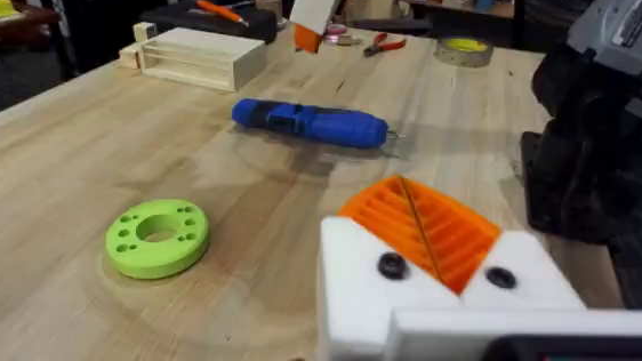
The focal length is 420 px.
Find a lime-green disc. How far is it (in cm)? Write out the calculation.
Pixel: (146, 258)
Endpoints: (106, 239), (208, 239)
Size in pixels = 208 - 106 = 102 px
Physical size ≈ 8.7 cm
Depth = focal length × physical size / size in pixels = 420 × 8.7 / 102 = 35.8 cm
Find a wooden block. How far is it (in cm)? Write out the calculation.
Pixel: (209, 59)
Endpoints: (142, 49), (263, 68)
Size in pixels = √((263 - 142)² + (68 - 49)²) = 122 px
Physical size ≈ 20.8 cm
Depth = focal length × physical size / size in pixels = 420 × 20.8 / 122 = 71.6 cm
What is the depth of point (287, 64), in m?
0.778
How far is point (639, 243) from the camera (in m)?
1.357
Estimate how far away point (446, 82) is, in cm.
71.8
